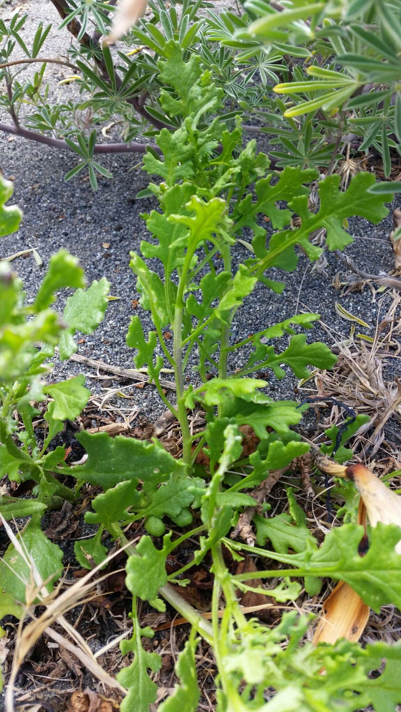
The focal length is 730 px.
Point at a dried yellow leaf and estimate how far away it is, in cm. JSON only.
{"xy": [341, 616], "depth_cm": 30.0}
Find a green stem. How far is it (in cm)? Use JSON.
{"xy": [179, 359], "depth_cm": 33.7}
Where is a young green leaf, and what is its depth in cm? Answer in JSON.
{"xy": [123, 460], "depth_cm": 30.3}
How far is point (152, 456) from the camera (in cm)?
29.7
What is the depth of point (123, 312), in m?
0.441
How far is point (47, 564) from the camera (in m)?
0.315
